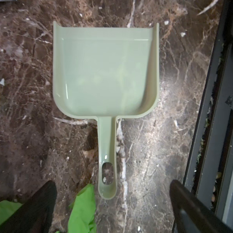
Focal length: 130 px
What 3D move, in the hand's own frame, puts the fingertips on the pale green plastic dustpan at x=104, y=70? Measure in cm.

0.7 left, 5.7 up and 11.4 forward

